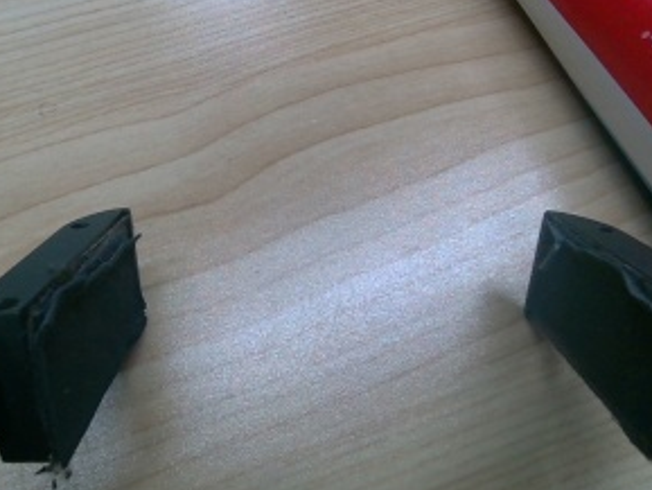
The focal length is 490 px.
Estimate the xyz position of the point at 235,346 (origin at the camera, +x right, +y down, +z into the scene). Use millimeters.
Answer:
(-19, 22, 103)

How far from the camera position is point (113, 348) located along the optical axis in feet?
0.245

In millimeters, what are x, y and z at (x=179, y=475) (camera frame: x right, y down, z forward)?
(-28, 44, 93)

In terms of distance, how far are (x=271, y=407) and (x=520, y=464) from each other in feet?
0.164

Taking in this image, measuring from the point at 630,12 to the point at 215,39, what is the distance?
3.99 inches

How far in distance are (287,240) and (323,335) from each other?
2.3cm

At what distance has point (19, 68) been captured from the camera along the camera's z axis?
0.421 feet

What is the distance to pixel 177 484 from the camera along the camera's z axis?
0.301ft

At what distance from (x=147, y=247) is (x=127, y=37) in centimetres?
6.5

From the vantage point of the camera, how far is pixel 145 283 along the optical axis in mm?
107

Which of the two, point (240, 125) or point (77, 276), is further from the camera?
point (240, 125)

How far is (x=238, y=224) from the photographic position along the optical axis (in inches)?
4.49

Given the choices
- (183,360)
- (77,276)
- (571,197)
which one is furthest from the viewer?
(571,197)

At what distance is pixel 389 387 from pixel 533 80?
0.093 meters

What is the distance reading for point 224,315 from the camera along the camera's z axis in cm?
10.5

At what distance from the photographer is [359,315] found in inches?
4.23

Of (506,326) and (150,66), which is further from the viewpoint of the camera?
(150,66)

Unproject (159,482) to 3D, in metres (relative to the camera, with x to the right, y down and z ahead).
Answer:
(-0.032, 0.045, 0.092)

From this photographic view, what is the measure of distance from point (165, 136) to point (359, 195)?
5.1 cm

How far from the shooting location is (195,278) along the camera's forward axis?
10.8cm

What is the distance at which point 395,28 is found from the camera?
5.57 inches

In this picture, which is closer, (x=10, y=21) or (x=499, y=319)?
(x=499, y=319)

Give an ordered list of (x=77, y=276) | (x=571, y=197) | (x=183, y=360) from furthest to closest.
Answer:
(x=571, y=197) → (x=183, y=360) → (x=77, y=276)
